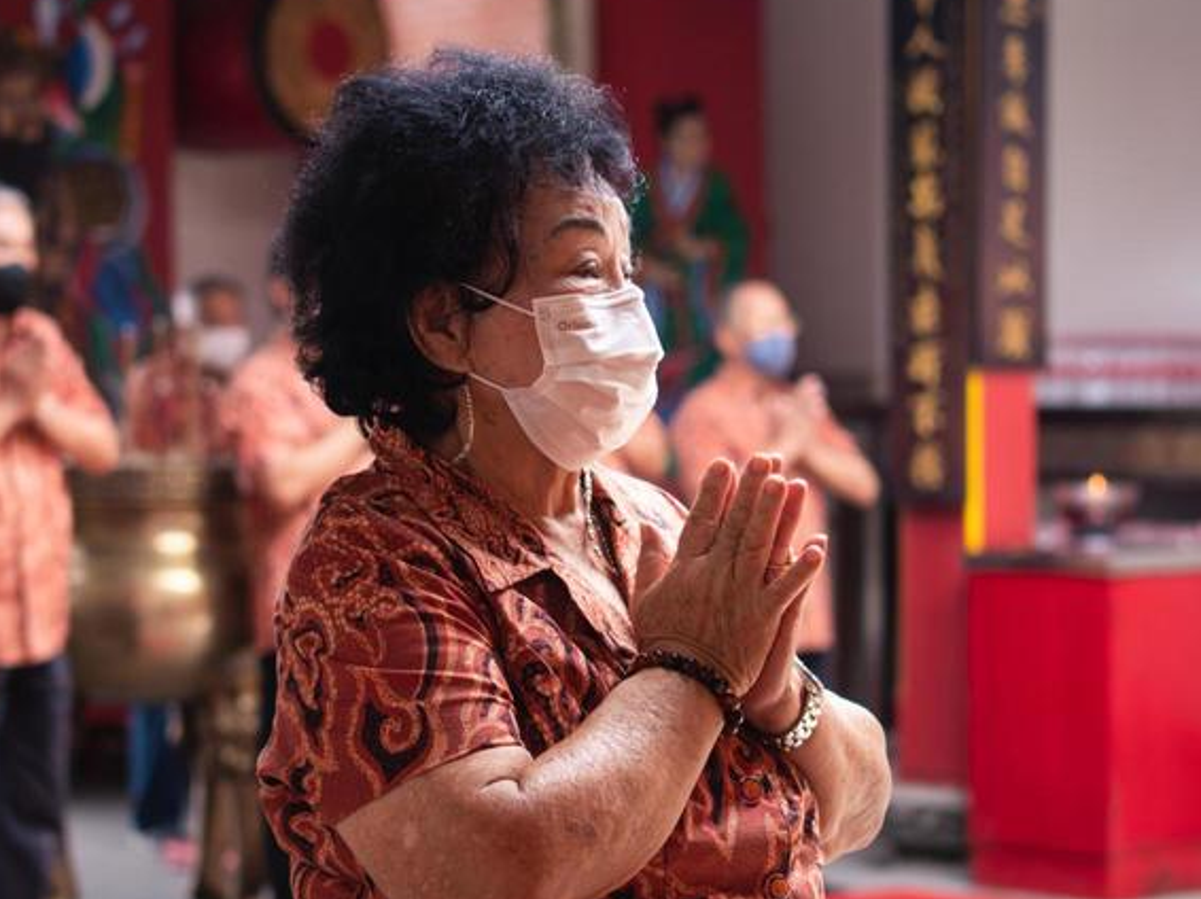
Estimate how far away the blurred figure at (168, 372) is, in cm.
562.1
